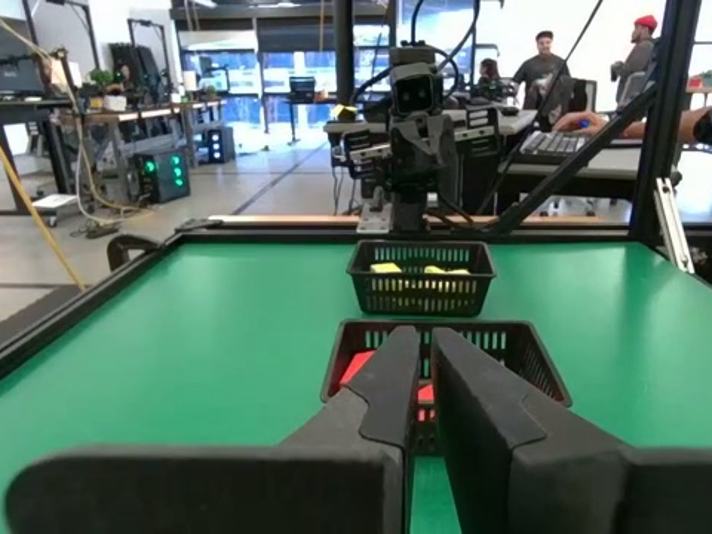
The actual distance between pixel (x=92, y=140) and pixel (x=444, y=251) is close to 4.88 m.
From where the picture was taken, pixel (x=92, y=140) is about 4.60 m away.
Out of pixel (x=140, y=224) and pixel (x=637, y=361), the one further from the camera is pixel (x=140, y=224).
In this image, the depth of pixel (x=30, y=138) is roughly 4.96 m.
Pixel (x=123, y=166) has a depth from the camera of 4.58 m.
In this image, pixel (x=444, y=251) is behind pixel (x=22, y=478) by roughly 0.57 m.
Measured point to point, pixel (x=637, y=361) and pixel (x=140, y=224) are 4.12 m apart.
